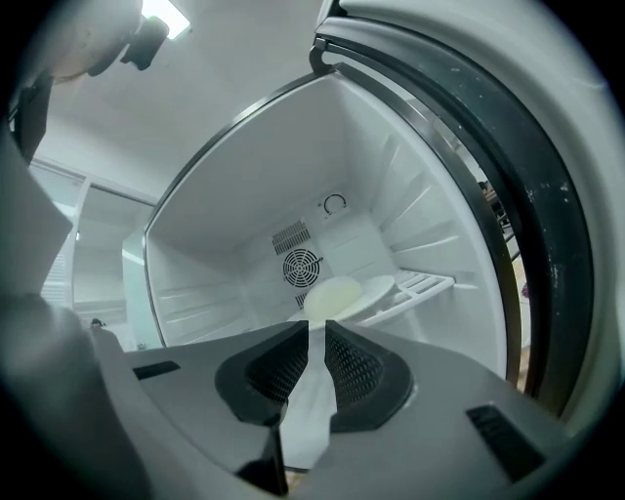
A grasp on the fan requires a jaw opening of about 8cm.
